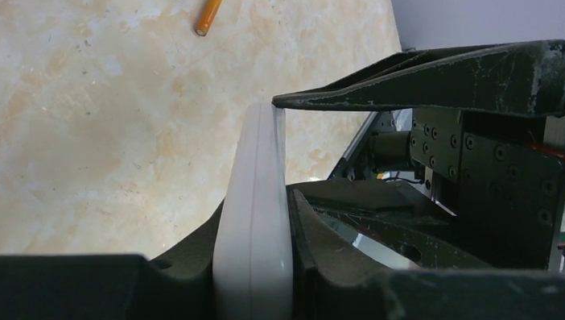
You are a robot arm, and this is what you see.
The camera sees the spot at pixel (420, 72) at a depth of 13.5 cm.
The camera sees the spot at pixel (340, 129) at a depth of 49.4 cm.
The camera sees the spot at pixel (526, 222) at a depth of 12.6 cm.
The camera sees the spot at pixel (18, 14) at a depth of 18.5 cm.
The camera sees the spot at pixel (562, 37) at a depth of 61.2 cm.
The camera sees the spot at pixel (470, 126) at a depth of 15.4 cm.
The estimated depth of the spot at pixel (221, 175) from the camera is 31.3 cm.
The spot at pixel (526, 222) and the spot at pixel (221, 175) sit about 23.4 cm from each other.
